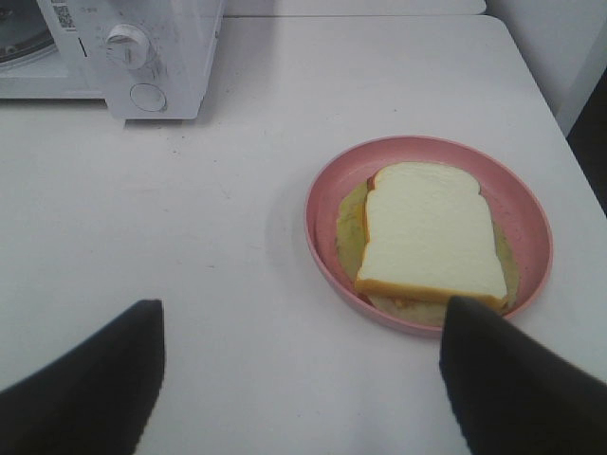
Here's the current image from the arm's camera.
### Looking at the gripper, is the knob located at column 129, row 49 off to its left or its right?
My answer: left.

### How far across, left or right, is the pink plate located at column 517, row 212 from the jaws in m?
It's 0.201m to the right.

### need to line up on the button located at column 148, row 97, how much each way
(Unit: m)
I'd say 0.152m to the left and 0.005m up.

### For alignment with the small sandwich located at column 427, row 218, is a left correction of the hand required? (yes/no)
no

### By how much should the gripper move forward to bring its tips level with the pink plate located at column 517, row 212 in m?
Looks like 0.298m.

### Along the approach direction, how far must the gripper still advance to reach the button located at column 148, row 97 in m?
Estimated 0.405m.

